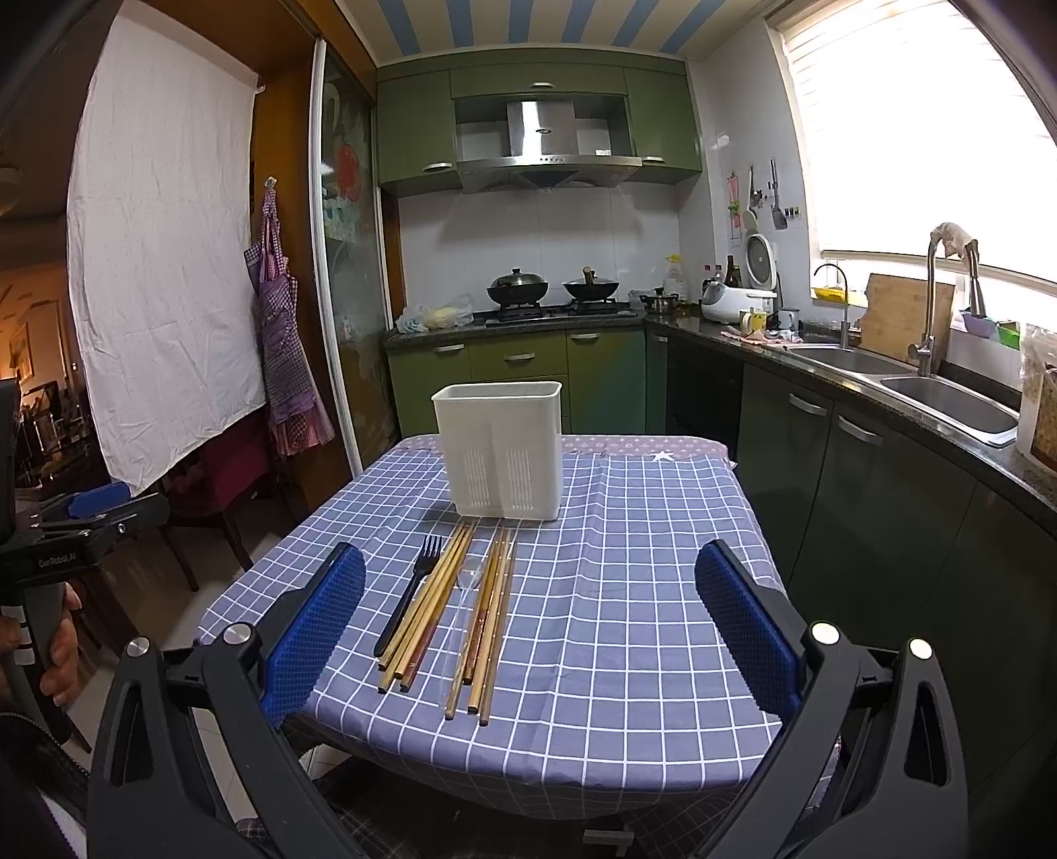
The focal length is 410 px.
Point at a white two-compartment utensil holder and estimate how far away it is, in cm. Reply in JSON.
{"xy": [501, 431], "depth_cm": 45.2}
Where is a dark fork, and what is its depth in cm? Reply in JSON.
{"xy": [427, 559], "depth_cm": 43.1}
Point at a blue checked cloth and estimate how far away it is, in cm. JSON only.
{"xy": [621, 705], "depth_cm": 24.4}
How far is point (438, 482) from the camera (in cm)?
60.6
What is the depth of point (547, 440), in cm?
44.6
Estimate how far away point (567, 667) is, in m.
0.285
